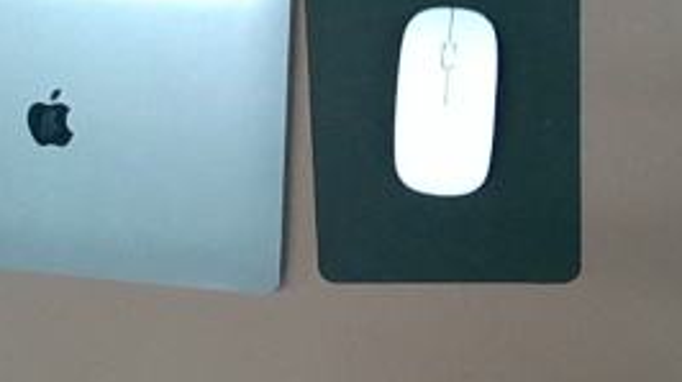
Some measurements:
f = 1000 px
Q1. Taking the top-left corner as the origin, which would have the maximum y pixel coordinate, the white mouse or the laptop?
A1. the laptop

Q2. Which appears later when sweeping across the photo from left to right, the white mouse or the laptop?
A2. the white mouse

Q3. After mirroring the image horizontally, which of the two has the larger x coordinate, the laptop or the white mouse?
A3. the laptop

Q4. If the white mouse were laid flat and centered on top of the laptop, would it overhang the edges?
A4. no

